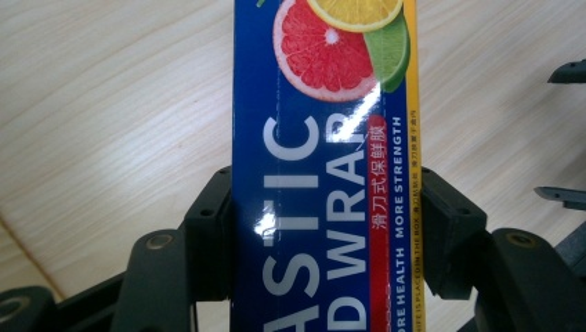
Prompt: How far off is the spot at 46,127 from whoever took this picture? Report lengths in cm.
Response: 21.1 cm

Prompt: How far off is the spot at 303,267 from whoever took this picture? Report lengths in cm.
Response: 7.9 cm

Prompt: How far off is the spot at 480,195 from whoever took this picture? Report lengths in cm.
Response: 28.2 cm

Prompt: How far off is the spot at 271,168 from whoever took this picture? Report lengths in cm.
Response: 8.1 cm

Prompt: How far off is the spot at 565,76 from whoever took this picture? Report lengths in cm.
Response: 24.1 cm

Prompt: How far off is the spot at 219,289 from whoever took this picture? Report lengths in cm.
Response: 7.6 cm

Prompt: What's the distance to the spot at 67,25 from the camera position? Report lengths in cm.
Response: 20.9 cm

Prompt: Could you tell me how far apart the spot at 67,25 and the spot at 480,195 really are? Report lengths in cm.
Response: 36.6 cm

